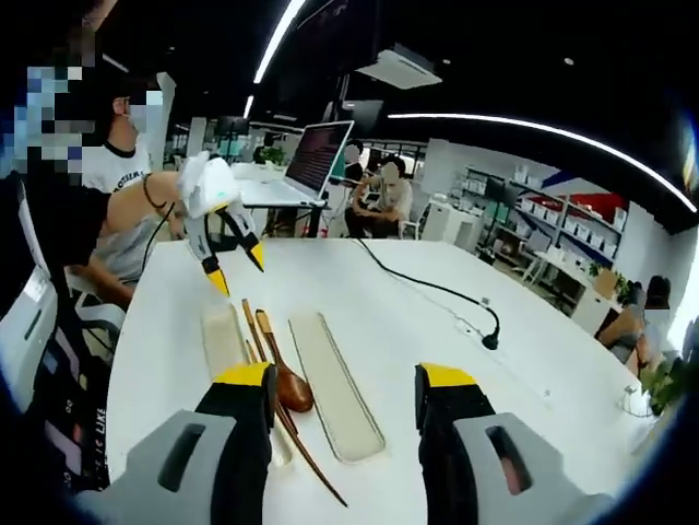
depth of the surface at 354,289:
466 mm
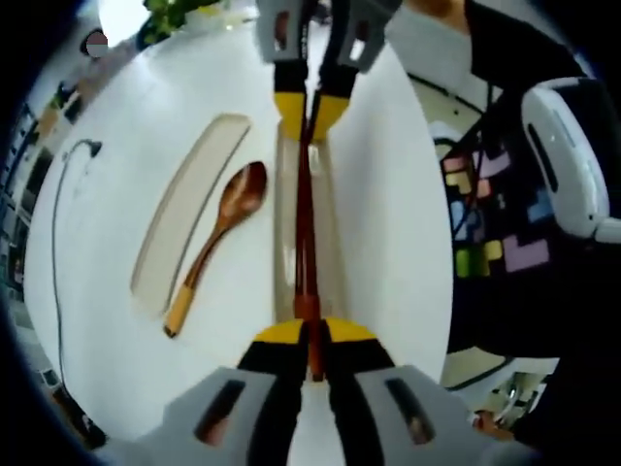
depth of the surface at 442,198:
199 mm
